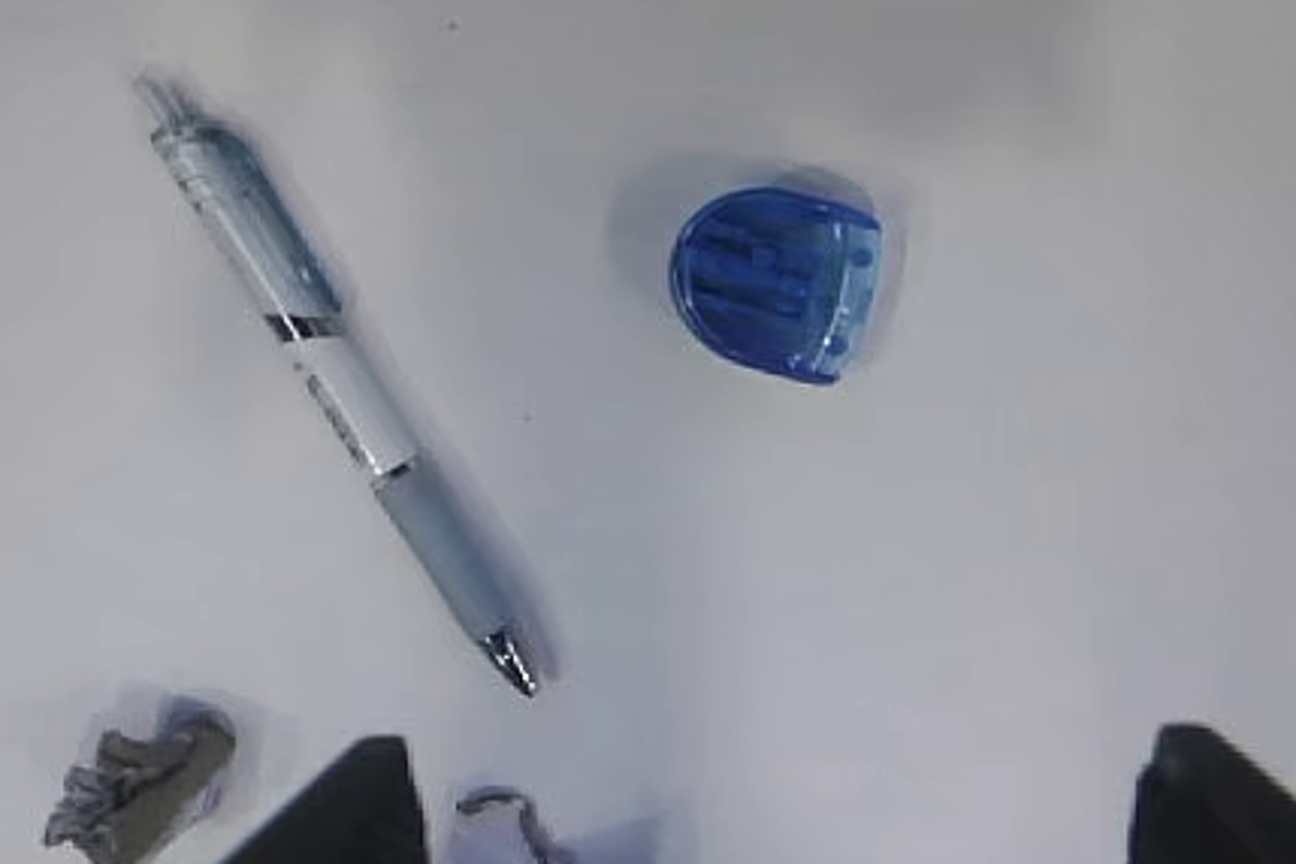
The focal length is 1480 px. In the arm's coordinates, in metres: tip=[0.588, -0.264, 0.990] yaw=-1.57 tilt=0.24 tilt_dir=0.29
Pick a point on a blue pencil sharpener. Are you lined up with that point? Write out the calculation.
Blue pencil sharpener: pixel (771, 270)
Spot straight below the gripper: (814, 400)
Offset right in the picture ≈ -0.009 m
Offset up in the picture ≈ 0.028 m
Picture right, in the arm's axes = (cos(yaw), sin(yaw)) = (cos(-1.57), sin(-1.57)) = (0.001, -1.000)
Picture up, in the arm's axes = (-sin(yaw), cos(yaw)) = (1.000, 0.001)
Move = offset right · picture right + offset up · picture up = -0.009 · (0.001, -1.000) + 0.028 · (1.000, 0.001) = (0.028, 0.009) m
New position = tip + move = (0.588, -0.264) + (0.028, 0.009) = (0.616, -0.255) m
Distance to move = √(0.028² + 0.009²) = 0.029 m
Lined up (within 0.02 m)? 0.029 ≥ 0.02, so no
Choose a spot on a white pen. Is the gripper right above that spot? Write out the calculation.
White pen: pixel (216, 170)
Spot straight below the gripper: (814, 400)
Offset right in the picture ≈ -0.122 m
Offset up in the picture ≈ 0.048 m
Picture right, in the arm's axes = (cos(yaw), sin(yaw)) = (cos(-1.57), sin(-1.57)) = (0.001, -1.000)
Picture up, in the arm's axes = (-sin(yaw), cos(yaw)) = (1.000, 0.001)
Move = offset right · picture right + offset up · picture up = -0.122 · (0.001, -1.000) + 0.048 · (1.000, 0.001) = (0.048, 0.122) m
New position = tip + move = (0.588, -0.264) + (0.048, 0.122) = (0.636, -0.142) m
Distance to move = √(0.048² + 0.122²) = 0.131 m
Lined up (within 0.02 m)? 0.131 ≥ 0.02, so no
